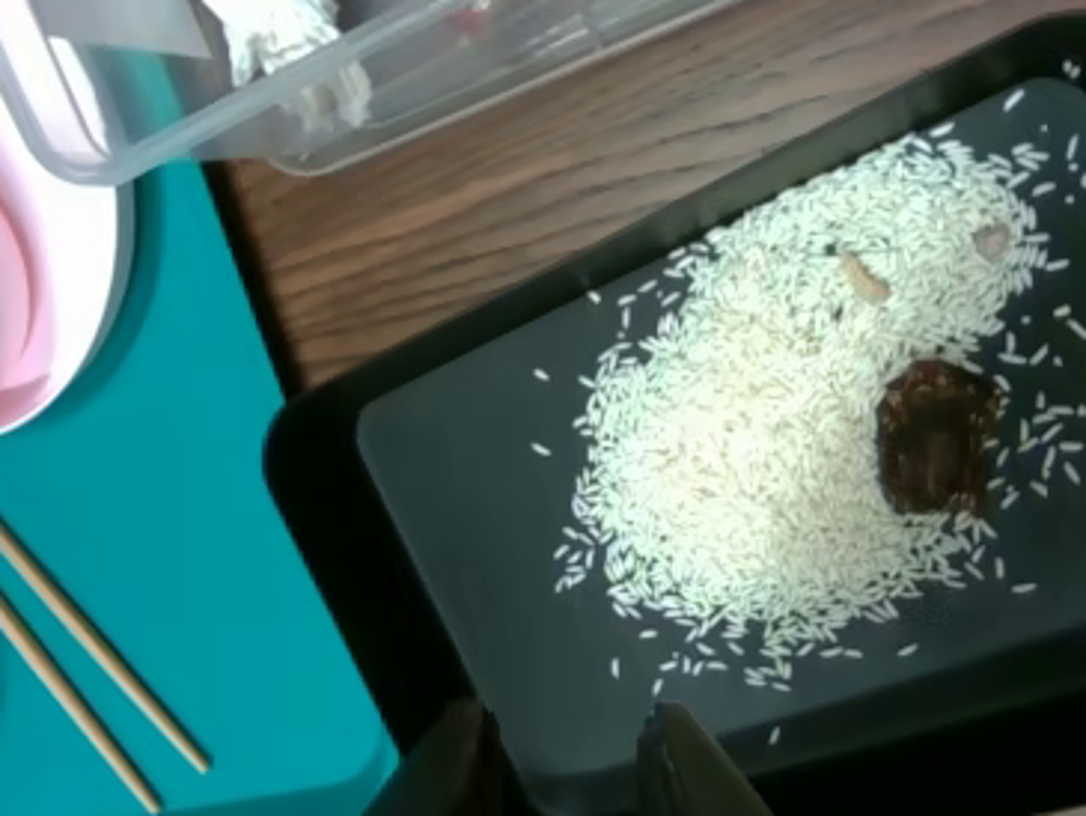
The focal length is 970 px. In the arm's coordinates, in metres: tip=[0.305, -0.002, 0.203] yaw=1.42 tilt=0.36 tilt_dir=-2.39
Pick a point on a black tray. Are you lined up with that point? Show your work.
Black tray: at (1078, 701)
Where the gripper would land: (764, 378)
Offset right in the picture ~ 0.094 m
Offset up in the picture ~ -0.089 m
Picture right, in the arm's axes = (cos(yaw), sin(yaw)) = (cos(1.42), sin(1.42)) = (0.150, 0.989)
Picture up, in the arm's axes = (-sin(yaw), cos(yaw)) = (-0.989, 0.150)
Move = offset right * picture right + offset up * picture up = 0.094 * (0.150, 0.989) + (-0.089) * (-0.989, 0.150) = (0.102, 0.080) m
Target = tip + move = (0.305, -0.002) + (0.102, 0.080) = (0.407, 0.078) m
Length of the move = sqrt(0.102**2 + 0.080**2) = 0.130 m
Lined up (within 0.02 m)? 0.130 >= 0.02, so no
